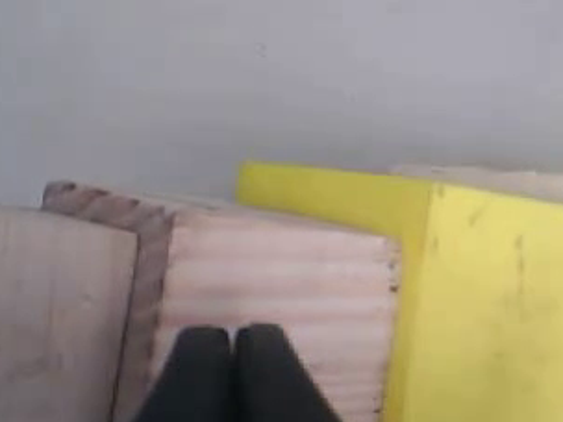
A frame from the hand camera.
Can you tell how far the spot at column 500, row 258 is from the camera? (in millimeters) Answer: About 180 millimeters
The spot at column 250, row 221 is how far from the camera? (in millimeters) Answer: About 149 millimeters
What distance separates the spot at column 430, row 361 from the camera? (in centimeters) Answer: About 17.0 centimeters
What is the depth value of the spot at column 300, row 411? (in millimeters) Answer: About 95 millimeters
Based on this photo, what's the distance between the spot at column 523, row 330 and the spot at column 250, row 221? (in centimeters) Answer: About 6.7 centimeters
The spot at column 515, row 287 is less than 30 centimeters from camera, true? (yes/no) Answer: Yes
